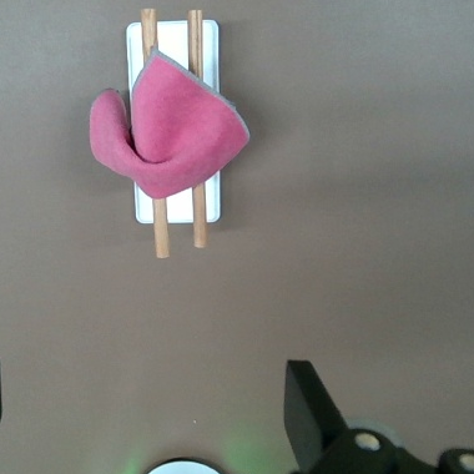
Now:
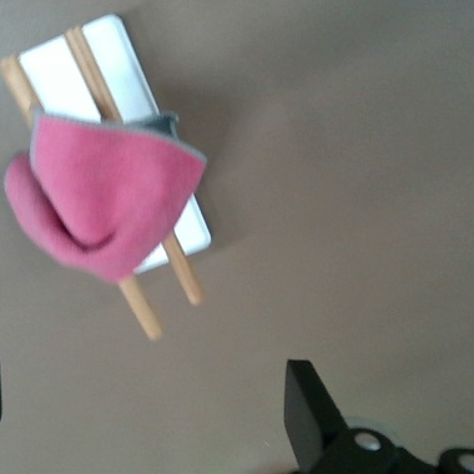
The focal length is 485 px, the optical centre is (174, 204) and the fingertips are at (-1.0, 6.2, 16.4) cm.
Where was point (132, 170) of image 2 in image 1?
[200, 119]
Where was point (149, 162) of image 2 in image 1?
[214, 118]
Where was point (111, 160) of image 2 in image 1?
[189, 106]
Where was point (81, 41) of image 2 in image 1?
[199, 20]
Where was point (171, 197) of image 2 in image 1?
[219, 150]
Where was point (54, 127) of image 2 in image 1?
[163, 65]
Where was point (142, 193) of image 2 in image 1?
[202, 137]
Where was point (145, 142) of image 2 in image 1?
[217, 103]
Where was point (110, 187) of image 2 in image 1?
[180, 125]
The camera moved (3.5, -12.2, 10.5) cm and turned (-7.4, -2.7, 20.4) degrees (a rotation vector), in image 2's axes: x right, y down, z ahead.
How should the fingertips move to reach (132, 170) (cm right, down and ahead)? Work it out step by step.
In image 1: (200, 119)
Lens distortion: small
Without the rotation = (200, 119) rotated by (7.4, 2.7, -20.4) degrees = (180, 46)
Parallax in y = 46 - 170 = -124 px
Pixels from centre = 46 - 204 = -158 px
Depth = (focal length · move down - pixels from centre · move ahead) / parallax = (485 · (-12.2) - (-158) · 10.5) / (-124) = (-5917 - (-1659)) / (-124) = -4258 / (-124) = 34.3 cm
Right of the camera = (x - centre x) · depth / focal length = (132 - 174) · 34.3 / 485 = -3.0 cm
Down from the camera = (y - centre y) · depth / focal length = (170 - 204) · 34.3 / 485 = -2.4 cm
From the fingertips = (right, down, depth) - fingertips = (-3.0, -2.4, 34.3) - (-1.0, 6.2, 16.4) = (-2.0, -8.6, 17.9) cm
Between the fingers? no
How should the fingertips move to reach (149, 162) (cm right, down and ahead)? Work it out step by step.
In image 1: (214, 118)
Lens distortion: small
Without the rotation = (214, 118) rotated by (7.4, 2.7, -20.4) degrees = (193, 39)
Parallax in y = 39 - 162 = -123 px
Pixels from centre = 39 - 204 = -165 px
Depth = (focal length · move down - pixels from centre · move ahead) / parallax = (485 · (-12.2) - (-165) · 10.5) / (-123) = (-5917 - (-1732.5)) / (-123) = -4184.5 / (-123) = 34.0 cm
Right of the camera = (x - centre x) · depth / focal length = (149 - 174) · 34.0 / 485 = -1.8 cm
Down from the camera = (y - centre y) · depth / focal length = (162 - 204) · 34.0 / 485 = -2.9 cm
From the fingertips = (right, down, depth) - fingertips = (-1.8, -2.9, 34.0) - (-1.0, 6.2, 16.4) = (-0.8, -9.1, 17.6) cm
Between the fingers? no
